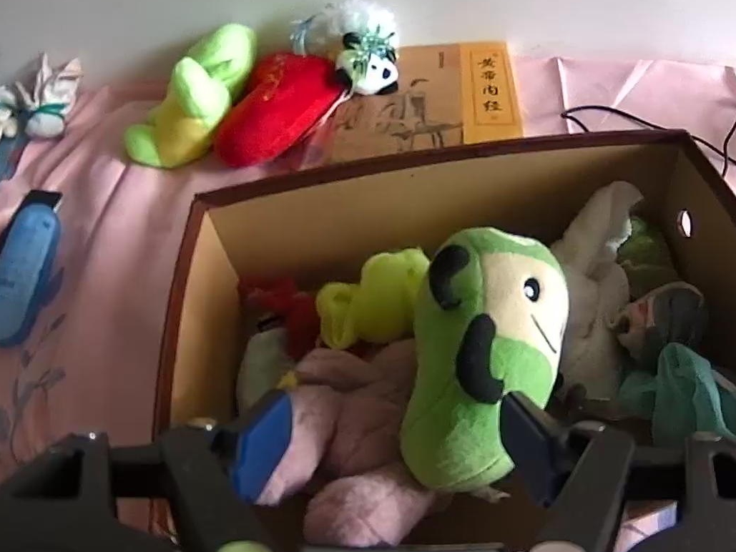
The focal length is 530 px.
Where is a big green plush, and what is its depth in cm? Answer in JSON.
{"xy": [478, 347], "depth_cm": 18.4}
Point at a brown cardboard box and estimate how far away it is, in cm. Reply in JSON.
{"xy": [443, 167], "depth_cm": 31.5}
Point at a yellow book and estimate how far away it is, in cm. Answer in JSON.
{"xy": [443, 96], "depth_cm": 50.8}
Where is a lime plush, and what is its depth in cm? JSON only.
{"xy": [195, 96], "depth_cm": 44.7}
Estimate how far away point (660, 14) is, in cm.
51.0
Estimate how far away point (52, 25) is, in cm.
53.2
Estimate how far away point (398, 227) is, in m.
0.347
